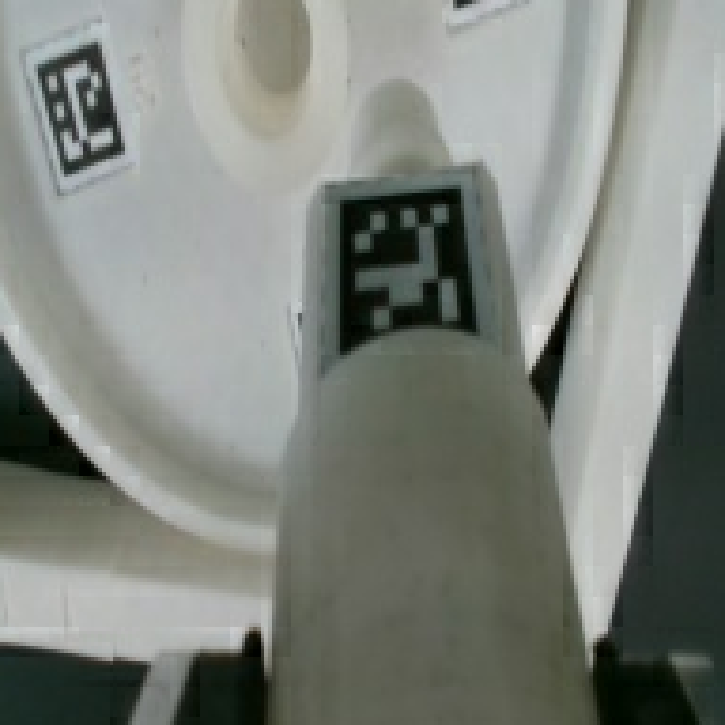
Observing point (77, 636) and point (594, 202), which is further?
point (77, 636)

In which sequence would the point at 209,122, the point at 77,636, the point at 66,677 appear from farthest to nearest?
the point at 66,677
the point at 77,636
the point at 209,122

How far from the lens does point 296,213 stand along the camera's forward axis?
0.195m

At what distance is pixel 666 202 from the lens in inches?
6.98

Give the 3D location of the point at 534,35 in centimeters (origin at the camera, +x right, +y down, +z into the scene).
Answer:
(5.3, -5.7, 18.3)

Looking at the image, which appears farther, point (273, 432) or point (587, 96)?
point (273, 432)

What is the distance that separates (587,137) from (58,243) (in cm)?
16.8

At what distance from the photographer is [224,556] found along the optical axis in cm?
21.2

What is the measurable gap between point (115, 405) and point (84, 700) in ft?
0.285

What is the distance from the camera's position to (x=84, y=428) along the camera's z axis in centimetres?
19.9

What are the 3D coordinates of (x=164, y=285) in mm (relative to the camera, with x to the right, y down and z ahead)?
(-65, -14, 200)

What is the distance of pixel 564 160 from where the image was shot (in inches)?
7.46

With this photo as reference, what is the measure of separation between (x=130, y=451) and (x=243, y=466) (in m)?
0.038

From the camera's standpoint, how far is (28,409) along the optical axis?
0.707 ft

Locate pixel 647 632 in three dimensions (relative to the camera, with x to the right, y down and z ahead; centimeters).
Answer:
(11.9, 6.4, 24.5)

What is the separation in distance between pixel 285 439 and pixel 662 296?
129 mm

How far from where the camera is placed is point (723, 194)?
19.9cm

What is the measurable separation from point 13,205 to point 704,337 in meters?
0.234

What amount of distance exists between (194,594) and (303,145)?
94mm

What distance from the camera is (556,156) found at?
190 millimetres

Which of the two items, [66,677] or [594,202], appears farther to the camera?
[66,677]

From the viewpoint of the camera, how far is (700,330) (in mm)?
211

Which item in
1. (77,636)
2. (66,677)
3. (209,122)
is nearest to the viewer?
(209,122)
